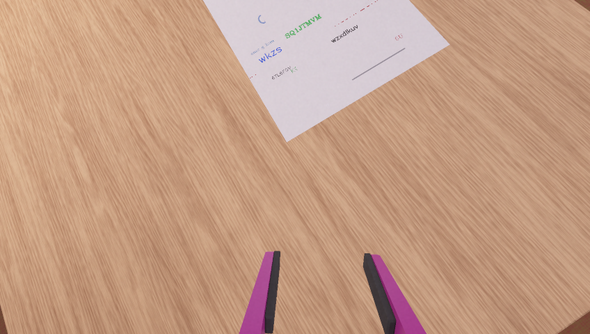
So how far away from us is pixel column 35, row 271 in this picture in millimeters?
around 349 mm
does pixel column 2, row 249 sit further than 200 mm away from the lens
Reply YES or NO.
YES
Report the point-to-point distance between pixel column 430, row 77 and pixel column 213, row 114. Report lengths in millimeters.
around 252 mm
